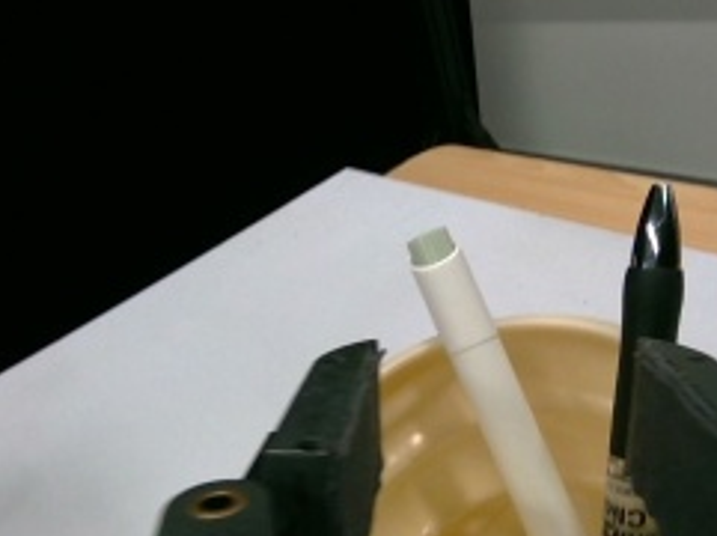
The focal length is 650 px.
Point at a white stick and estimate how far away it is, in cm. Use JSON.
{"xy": [441, 269], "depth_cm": 13.7}
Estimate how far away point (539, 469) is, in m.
0.145
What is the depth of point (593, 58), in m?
1.484
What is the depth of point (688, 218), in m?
0.394
